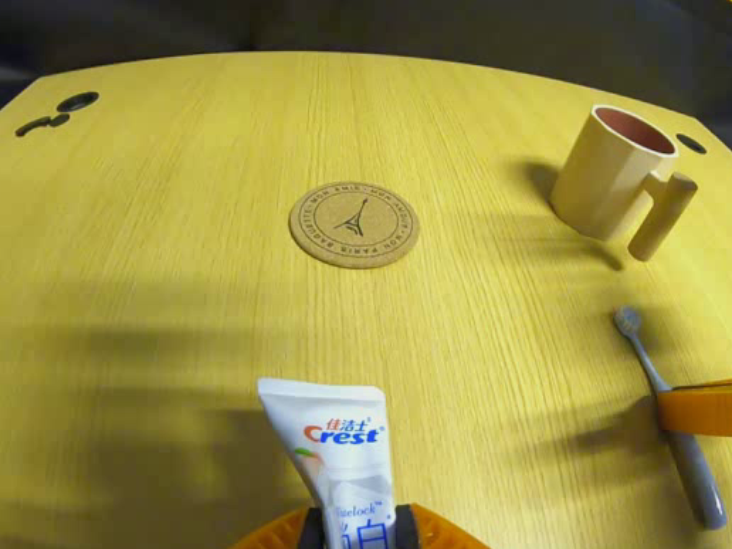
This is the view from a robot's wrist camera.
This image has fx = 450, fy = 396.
1. what depth is the tan cup at
Answer in a sentence.
Relative to the camera, the tan cup sits at a depth of 26.6 centimeters.
2. how far is it the tan cup seen at [624, 153] to the toothbrush seen at [687, 456]
Answer in a sentence.
The vector from the tan cup seen at [624, 153] to the toothbrush seen at [687, 456] has a length of 23.5 centimeters.
3. how far away is the toothpaste seen at [328, 420] from the round coaster seen at [353, 224]
Answer in a sentence.
The round coaster seen at [353, 224] and the toothpaste seen at [328, 420] are 21.8 centimeters apart.
4. How wide must the gripper open to fit around the round coaster? Answer in a sentence.
To grasp the round coaster, the gripper must open about 9.3 centimeters.
5. How far does the camera sit from the toothbrush? Answer in a sentence.
From the lens, the toothbrush is about 21.7 centimeters away.
6. Which of the two, the toothpaste or the round coaster, is further from the camera? Answer in a sentence.
Between the round coaster and the toothpaste, the one that lies farther from the camera is the round coaster.
